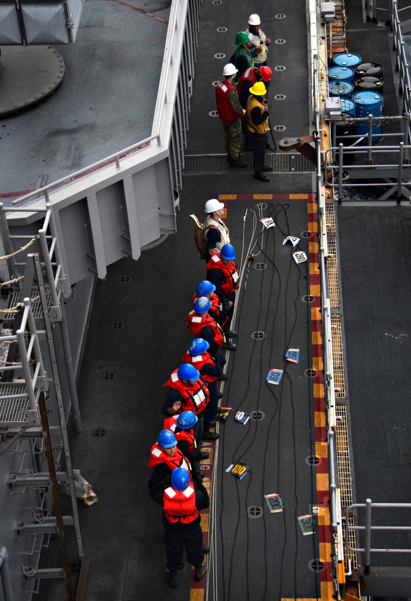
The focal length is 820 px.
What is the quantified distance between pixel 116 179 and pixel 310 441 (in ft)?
16.9

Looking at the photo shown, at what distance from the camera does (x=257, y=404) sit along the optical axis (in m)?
13.7

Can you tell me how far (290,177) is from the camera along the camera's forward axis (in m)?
17.9

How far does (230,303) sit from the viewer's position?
48.1 ft

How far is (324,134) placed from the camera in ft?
56.4

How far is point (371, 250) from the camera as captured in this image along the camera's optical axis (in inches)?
614

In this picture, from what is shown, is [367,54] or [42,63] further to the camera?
[367,54]

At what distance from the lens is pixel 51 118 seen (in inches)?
522

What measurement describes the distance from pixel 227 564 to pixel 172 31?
344 inches

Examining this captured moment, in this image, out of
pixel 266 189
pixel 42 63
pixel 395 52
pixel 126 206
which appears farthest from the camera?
pixel 395 52

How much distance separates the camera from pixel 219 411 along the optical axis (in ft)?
44.5

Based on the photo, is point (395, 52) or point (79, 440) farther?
point (395, 52)

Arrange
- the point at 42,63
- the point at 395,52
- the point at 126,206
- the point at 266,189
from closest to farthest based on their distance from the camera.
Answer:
the point at 126,206
the point at 42,63
the point at 266,189
the point at 395,52

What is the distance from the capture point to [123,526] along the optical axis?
40.7 ft

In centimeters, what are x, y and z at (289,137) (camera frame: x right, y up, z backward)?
(190, 370, -1856)

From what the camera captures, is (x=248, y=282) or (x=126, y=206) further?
(x=248, y=282)

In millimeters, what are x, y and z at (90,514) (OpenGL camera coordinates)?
(-1775, -3297, -12625)

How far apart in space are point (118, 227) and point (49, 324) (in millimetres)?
2458

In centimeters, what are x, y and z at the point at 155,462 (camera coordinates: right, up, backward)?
(-67, -220, -1113)

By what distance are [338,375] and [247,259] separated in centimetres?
349

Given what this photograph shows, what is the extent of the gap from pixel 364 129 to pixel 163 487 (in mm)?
11251

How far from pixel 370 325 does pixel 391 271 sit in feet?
4.25

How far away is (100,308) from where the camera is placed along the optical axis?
52.6 feet
